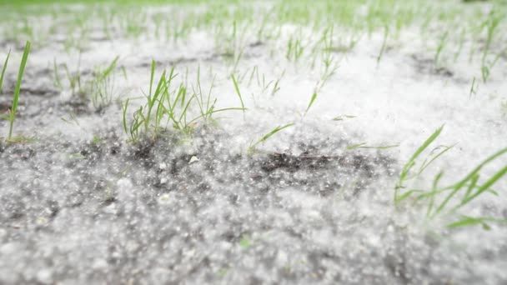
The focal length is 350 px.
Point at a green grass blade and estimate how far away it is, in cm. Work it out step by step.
Pixel: (18, 87)
Endpoints: (7, 139), (27, 42)
Apparent span = sqrt((27 - 7)^2 + (139 - 42)^2) = 99 px
Physical span: about 8.5 cm
Depth = focal length * physical span / apparent span = 350 * 8.5 / 99 = 30.1 cm
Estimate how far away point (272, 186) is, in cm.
29.5
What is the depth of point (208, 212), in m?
0.276
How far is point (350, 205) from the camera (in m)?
0.273
